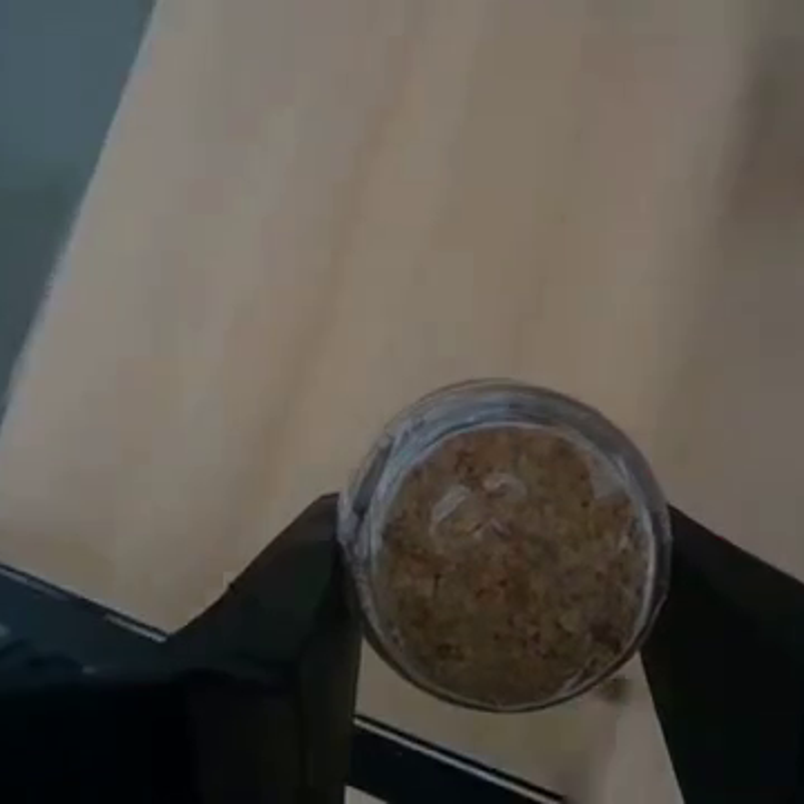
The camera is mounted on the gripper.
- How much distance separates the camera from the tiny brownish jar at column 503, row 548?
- roughly 77 mm
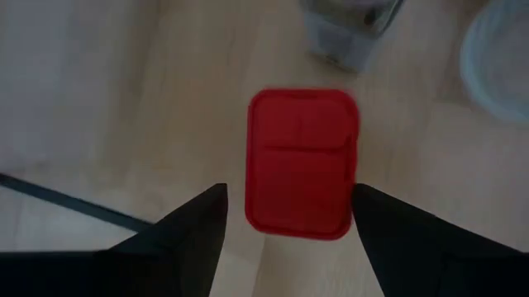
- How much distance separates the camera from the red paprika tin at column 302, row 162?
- roughly 113 mm
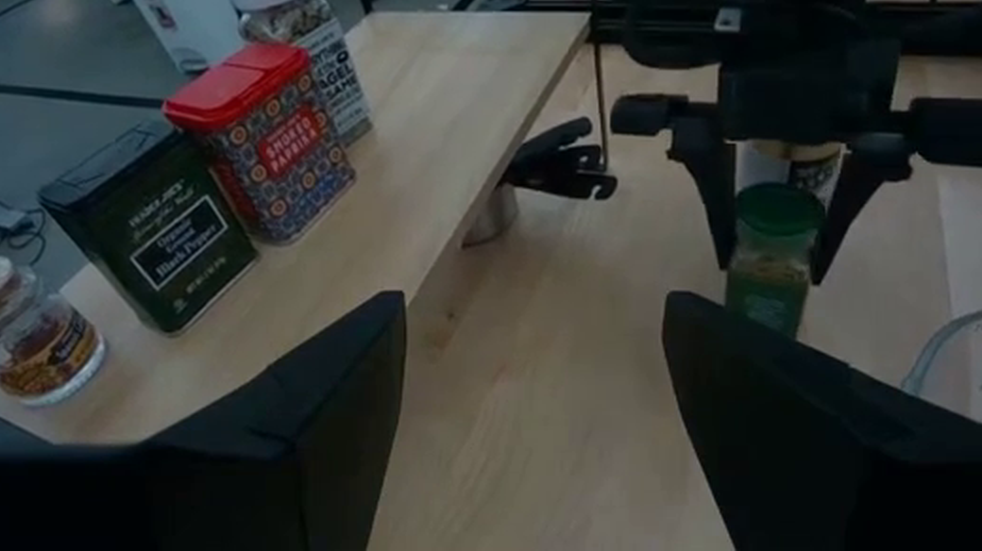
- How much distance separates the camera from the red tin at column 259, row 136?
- roughly 288 mm
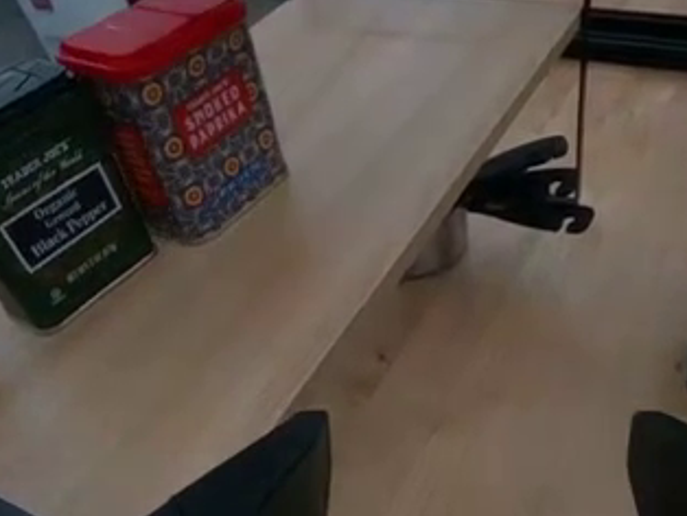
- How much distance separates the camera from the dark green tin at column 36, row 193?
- roughly 244 mm
